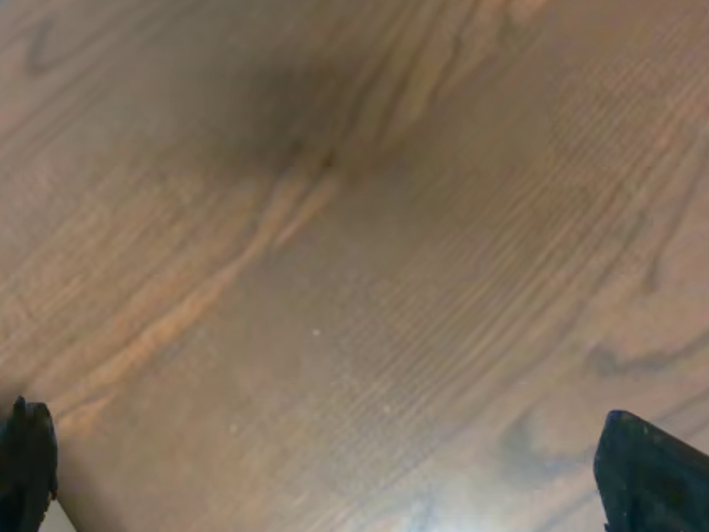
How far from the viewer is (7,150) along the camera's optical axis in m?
0.418

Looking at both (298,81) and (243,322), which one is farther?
(298,81)

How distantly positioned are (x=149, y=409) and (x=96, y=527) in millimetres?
83

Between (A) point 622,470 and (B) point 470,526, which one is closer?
(A) point 622,470

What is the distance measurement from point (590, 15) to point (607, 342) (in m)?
0.214

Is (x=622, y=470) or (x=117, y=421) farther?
(x=117, y=421)

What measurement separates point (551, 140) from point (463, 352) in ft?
0.482

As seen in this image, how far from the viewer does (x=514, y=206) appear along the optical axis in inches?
13.83

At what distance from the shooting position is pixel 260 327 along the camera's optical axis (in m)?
0.363

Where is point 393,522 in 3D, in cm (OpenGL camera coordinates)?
(2.3, -15.3, -33.0)

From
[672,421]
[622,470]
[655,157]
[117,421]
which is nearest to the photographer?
[622,470]

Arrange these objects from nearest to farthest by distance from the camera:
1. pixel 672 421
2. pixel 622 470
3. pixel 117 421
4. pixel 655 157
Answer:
pixel 622 470, pixel 672 421, pixel 655 157, pixel 117 421

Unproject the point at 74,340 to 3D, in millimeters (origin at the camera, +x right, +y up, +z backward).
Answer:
(-200, -54, -381)

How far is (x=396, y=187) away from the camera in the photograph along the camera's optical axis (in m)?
0.365

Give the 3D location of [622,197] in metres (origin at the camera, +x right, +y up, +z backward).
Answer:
(0.164, 0.042, -0.342)

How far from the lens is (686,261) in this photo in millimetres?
331

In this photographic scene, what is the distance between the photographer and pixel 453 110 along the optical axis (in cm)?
36.8

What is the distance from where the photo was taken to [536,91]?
362mm

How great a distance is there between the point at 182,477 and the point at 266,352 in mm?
98

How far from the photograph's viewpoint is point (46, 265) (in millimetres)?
395

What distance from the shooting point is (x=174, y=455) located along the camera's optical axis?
1.170 feet

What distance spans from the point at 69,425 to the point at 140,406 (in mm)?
55

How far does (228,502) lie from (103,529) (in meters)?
0.089
